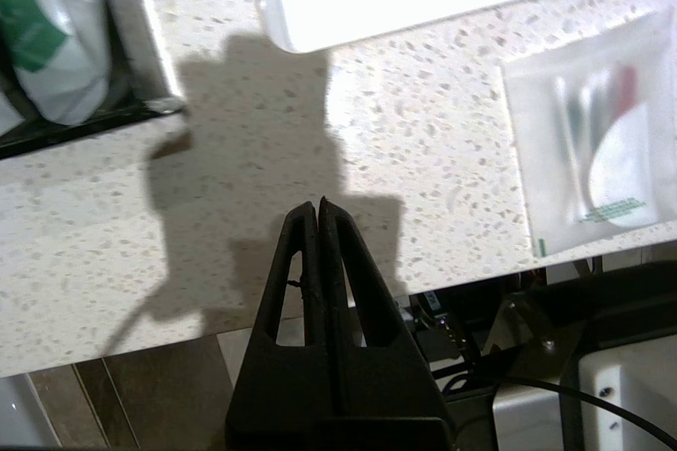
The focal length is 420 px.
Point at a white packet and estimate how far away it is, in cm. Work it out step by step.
Location: (590, 88)
Endpoints: (587, 39), (619, 232)
Size in pixels = √((619 − 587)² + (232 − 39)²) = 196 px
Real size ≈ 9.8 cm
Depth = focal length × real size ÷ size in pixels = 420 × 9.8 ÷ 196 = 21.0 cm
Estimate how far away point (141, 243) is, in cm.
21.9
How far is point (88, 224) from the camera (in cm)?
21.7
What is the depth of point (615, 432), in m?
0.33
